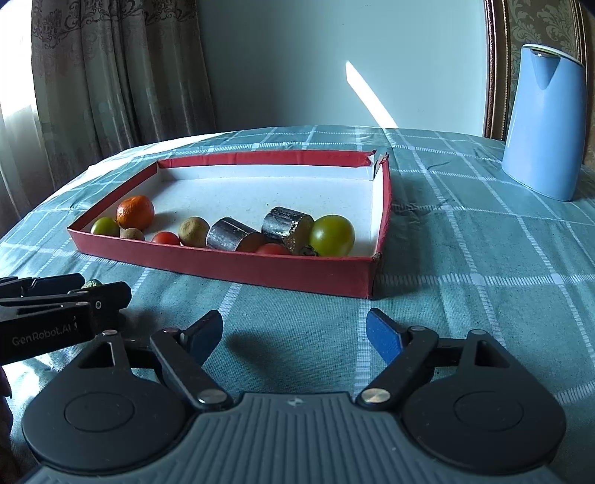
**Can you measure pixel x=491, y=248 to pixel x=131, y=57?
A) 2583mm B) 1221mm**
B

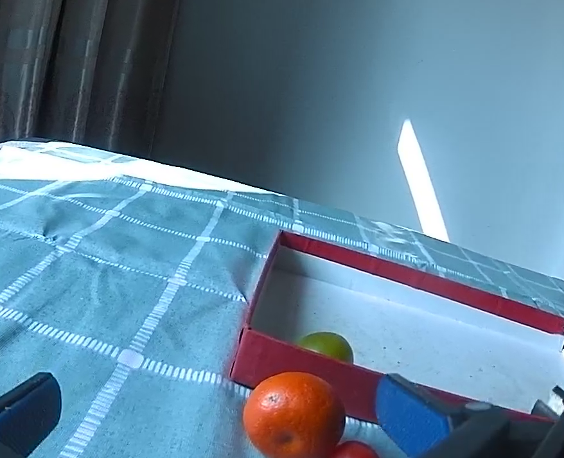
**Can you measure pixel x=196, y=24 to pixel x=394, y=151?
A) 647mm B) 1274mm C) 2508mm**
A

